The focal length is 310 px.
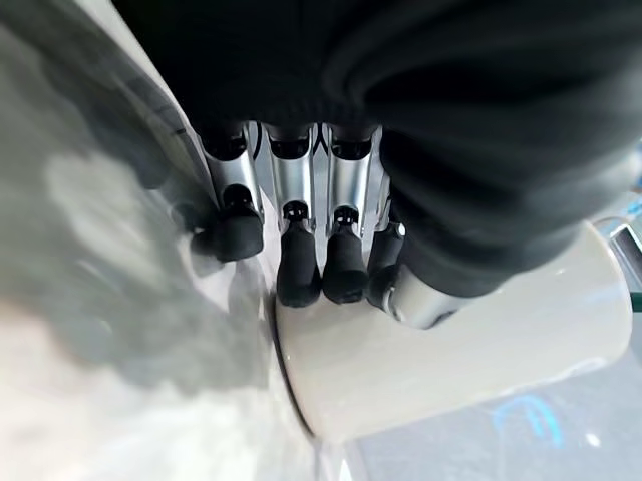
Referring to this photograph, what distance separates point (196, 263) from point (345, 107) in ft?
0.202

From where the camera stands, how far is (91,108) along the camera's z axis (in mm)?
67

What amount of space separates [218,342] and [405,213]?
6.7 cm

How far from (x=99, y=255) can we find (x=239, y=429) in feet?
0.208

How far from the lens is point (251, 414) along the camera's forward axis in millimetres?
104

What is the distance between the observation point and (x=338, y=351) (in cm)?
14.4

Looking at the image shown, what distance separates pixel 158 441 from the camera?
6.2 centimetres

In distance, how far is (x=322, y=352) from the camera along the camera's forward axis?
5.70 inches

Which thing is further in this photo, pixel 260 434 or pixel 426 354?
pixel 426 354

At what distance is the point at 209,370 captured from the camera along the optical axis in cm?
8.7

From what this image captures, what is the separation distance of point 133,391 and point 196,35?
0.069 meters

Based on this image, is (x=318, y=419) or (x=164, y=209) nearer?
(x=164, y=209)

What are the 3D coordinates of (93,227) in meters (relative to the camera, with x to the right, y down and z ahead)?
(-0.045, -0.006, 0.060)

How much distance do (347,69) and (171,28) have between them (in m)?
0.036

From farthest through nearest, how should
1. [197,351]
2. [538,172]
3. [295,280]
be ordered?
[295,280] > [197,351] > [538,172]

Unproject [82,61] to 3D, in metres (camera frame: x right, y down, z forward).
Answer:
(-0.052, -0.043, 0.066)

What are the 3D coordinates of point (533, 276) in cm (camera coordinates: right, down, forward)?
(8.9, 0.6, 13.5)

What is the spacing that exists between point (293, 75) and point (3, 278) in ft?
0.191

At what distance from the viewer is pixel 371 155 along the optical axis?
126 millimetres

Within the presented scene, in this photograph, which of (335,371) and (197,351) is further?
(335,371)

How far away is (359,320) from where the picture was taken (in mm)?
145

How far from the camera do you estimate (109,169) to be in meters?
0.068

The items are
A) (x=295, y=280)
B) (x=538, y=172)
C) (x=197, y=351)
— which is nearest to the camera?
(x=538, y=172)
